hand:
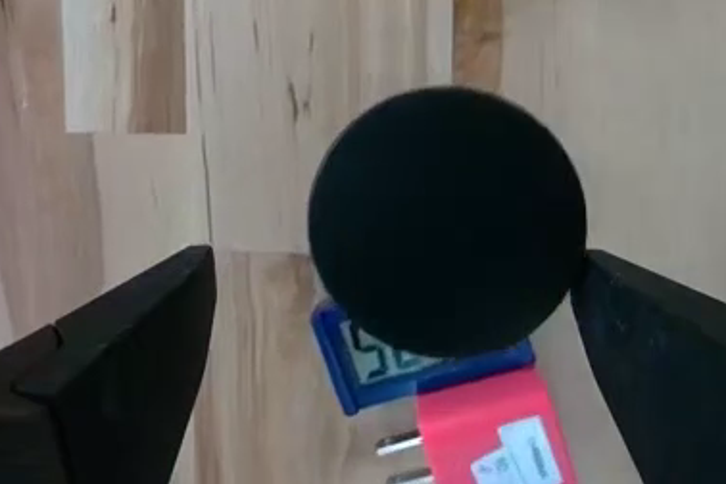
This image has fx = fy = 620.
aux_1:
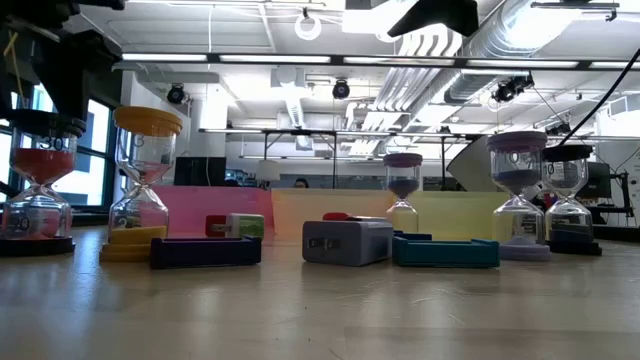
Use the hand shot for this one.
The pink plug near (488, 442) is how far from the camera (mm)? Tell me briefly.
173 millimetres or so.
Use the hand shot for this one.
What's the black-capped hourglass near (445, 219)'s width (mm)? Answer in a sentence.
That'd be about 45 millimetres.
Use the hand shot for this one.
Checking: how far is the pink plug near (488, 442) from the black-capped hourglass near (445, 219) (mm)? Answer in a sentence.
It comes to 101 millimetres.
